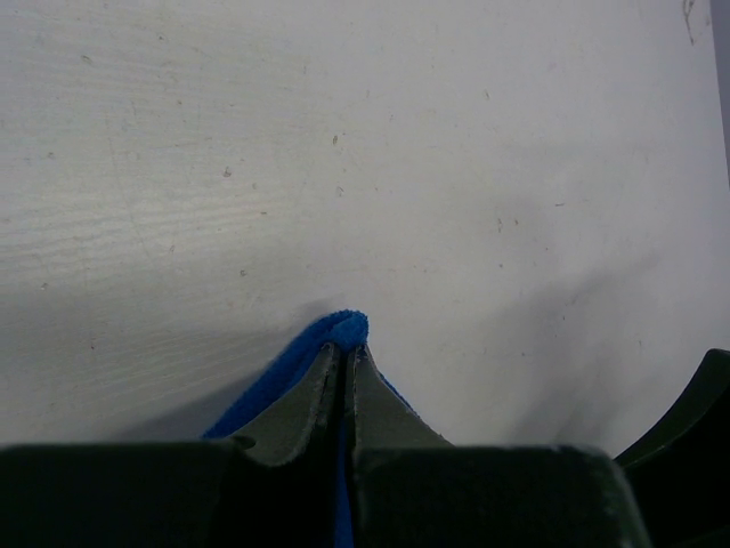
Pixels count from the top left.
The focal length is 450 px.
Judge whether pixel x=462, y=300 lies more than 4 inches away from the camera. Yes
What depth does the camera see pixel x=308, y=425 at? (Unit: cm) Around 8.3 centimetres
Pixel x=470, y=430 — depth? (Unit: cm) Around 20.0 centimetres
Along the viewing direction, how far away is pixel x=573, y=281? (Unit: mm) Around 266 millimetres
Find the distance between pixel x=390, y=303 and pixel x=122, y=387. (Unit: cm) Around 9.5 centimetres
